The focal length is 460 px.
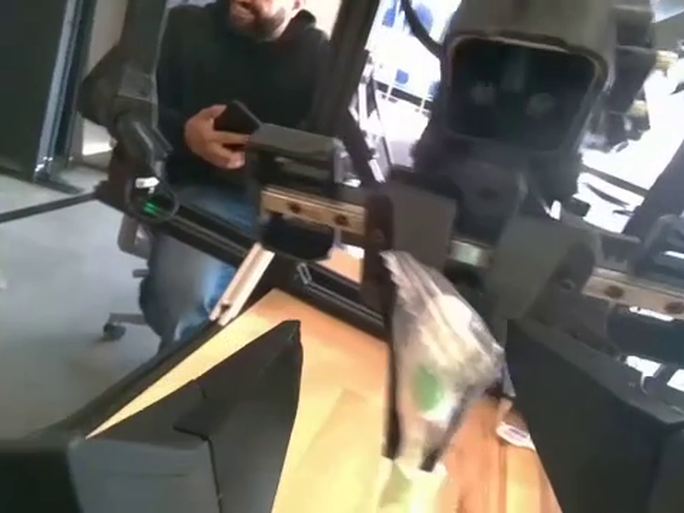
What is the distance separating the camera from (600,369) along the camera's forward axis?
2.95 inches

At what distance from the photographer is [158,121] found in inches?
23.22

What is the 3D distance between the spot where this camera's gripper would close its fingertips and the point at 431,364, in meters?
0.008

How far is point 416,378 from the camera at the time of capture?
4.19 inches

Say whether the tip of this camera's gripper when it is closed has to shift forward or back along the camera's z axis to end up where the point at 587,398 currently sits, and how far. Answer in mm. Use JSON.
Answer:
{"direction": "back", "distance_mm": 37}

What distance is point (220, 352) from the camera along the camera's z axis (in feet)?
1.47

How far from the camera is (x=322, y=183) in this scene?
189 millimetres

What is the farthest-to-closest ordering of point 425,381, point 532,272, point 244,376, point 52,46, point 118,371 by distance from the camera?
point 52,46 > point 118,371 > point 532,272 > point 425,381 > point 244,376

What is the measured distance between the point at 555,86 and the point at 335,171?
8.5cm

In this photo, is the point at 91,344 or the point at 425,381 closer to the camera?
the point at 425,381

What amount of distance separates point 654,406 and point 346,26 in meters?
0.45

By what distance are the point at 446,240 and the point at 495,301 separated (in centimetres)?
2.5

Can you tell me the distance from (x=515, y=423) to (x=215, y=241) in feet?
1.36

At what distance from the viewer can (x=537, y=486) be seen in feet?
1.37

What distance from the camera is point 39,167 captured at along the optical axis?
2256mm

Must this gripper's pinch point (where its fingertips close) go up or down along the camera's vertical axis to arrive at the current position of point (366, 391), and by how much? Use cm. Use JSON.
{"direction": "down", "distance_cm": 11.7}

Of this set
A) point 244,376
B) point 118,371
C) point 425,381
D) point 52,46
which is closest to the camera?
point 244,376

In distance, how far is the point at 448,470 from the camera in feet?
1.32

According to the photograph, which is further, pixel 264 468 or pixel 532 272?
pixel 532 272

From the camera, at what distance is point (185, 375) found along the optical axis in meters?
0.41

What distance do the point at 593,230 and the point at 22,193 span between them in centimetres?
246.0

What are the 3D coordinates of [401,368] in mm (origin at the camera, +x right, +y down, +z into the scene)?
(15, 27, 112)

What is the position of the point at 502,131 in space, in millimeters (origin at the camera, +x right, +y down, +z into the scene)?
(57, -44, 160)

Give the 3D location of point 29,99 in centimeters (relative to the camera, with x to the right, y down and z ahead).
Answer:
(-140.9, -71.1, 215.0)

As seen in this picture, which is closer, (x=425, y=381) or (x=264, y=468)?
(x=264, y=468)

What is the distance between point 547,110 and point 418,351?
9.6 cm

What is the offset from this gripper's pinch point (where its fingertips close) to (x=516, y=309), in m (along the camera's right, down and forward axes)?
(0.038, -0.002, 0.033)
